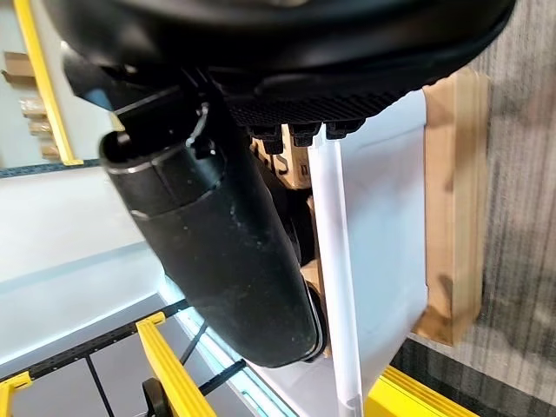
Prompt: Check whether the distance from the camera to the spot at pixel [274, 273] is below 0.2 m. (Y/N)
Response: Y

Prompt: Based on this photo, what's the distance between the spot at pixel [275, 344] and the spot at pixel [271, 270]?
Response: 3.1 cm

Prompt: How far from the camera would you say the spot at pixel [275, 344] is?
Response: 9.4 cm

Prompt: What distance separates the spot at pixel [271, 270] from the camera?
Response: 8.3 cm

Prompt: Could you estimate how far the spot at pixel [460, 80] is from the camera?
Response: 44.6 cm

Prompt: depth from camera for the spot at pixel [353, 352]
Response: 33.0 cm

